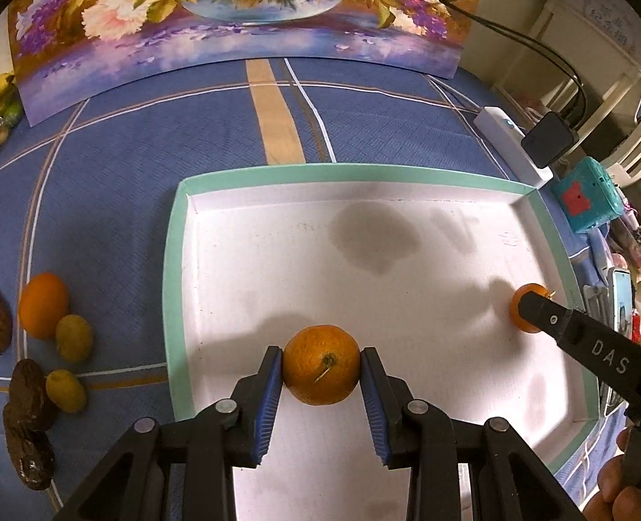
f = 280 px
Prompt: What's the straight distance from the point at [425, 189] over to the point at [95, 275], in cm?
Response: 23 cm

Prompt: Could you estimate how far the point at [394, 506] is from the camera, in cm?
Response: 10 cm

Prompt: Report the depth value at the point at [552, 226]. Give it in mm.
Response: 188 mm

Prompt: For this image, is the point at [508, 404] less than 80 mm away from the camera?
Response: no

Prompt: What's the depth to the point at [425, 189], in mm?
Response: 184 mm

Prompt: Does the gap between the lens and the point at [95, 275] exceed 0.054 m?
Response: yes

